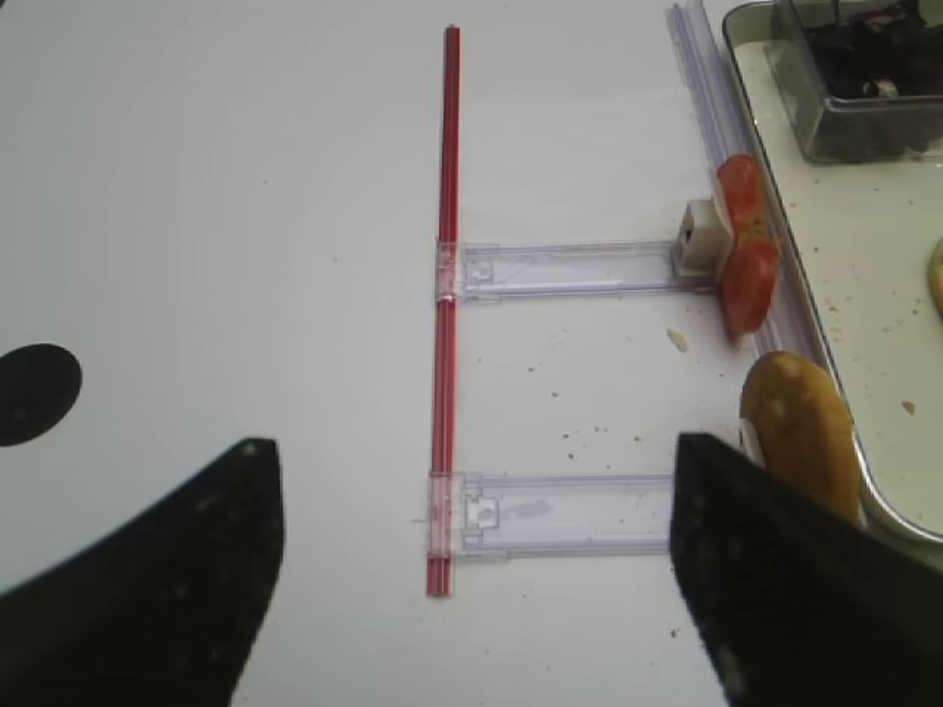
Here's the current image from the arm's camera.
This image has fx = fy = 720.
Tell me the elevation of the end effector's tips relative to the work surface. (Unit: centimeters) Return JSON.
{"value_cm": 21}
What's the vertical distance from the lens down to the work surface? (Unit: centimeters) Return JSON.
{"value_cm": 33}
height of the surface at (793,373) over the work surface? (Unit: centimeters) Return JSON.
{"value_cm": 9}
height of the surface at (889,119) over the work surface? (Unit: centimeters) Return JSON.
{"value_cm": 3}
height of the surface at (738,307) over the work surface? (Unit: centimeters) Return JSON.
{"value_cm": 3}
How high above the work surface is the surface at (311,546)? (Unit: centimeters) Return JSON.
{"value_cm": 0}
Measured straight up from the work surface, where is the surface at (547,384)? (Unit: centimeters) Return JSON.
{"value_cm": 0}
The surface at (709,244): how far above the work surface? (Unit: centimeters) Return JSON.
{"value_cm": 3}
